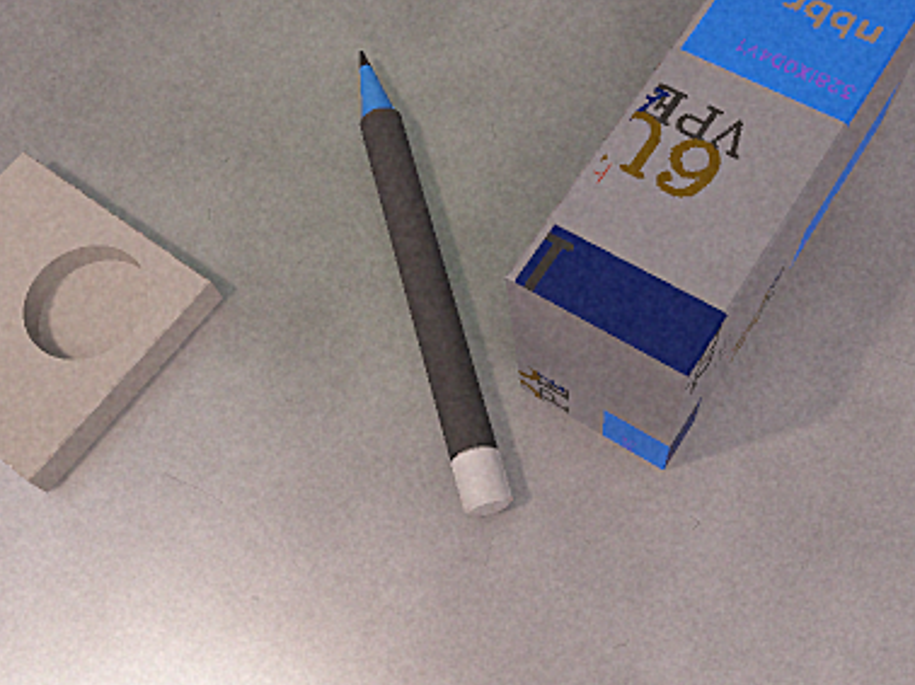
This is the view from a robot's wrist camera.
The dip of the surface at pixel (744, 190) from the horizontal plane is 0 deg.
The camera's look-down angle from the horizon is 64 deg.
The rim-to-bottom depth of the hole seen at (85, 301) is 8 millimeters.
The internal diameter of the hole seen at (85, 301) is 33 millimeters.
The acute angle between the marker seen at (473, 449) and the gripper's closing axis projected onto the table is 74 deg.
